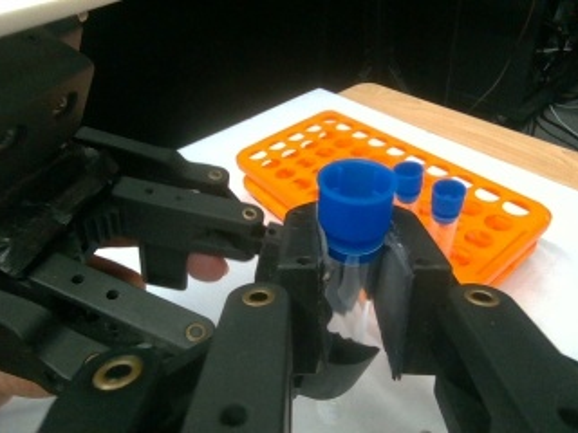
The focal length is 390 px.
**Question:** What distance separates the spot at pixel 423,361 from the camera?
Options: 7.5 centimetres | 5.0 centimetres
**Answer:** 7.5 centimetres

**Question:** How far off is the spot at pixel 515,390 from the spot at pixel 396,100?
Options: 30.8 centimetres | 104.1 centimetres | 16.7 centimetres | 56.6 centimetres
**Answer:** 56.6 centimetres

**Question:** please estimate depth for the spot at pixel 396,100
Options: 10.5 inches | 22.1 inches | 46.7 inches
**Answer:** 22.1 inches

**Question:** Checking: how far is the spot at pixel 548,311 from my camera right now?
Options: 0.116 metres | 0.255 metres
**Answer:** 0.255 metres

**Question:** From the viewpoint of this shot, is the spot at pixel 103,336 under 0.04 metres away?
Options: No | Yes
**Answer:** No

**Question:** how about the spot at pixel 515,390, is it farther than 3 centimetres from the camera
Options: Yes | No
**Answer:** Yes

